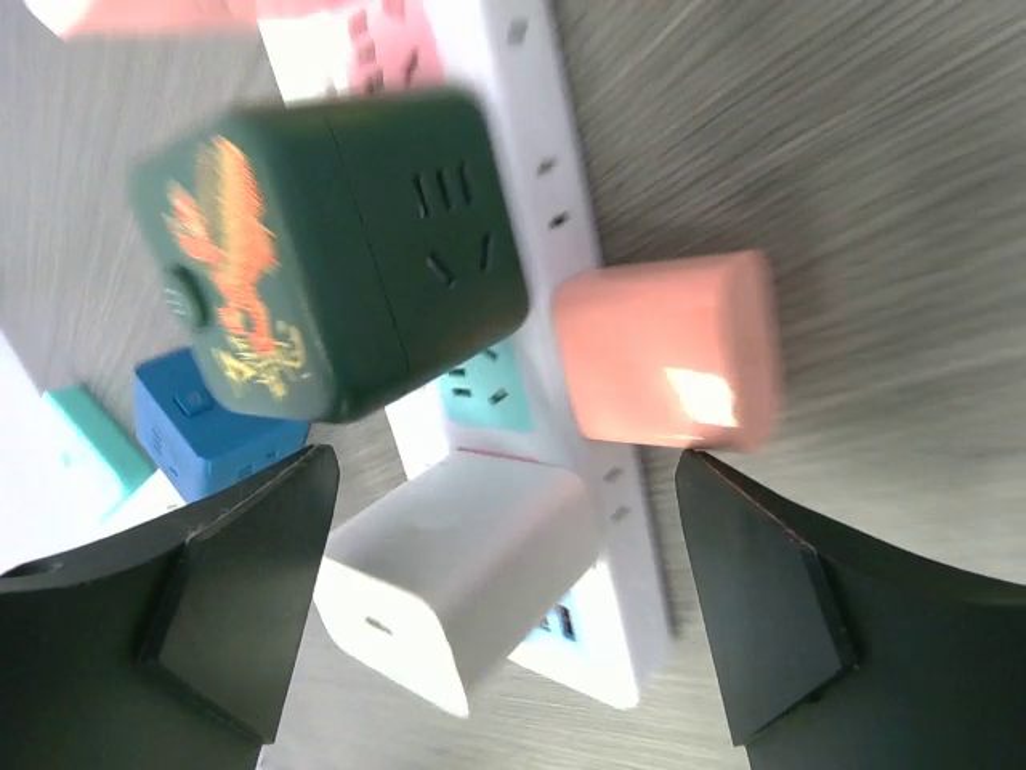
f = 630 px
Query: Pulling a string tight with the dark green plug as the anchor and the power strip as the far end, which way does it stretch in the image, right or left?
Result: right
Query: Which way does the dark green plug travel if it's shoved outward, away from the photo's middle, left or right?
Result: left
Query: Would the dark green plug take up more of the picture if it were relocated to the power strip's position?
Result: no
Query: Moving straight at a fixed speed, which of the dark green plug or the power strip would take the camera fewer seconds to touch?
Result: the dark green plug
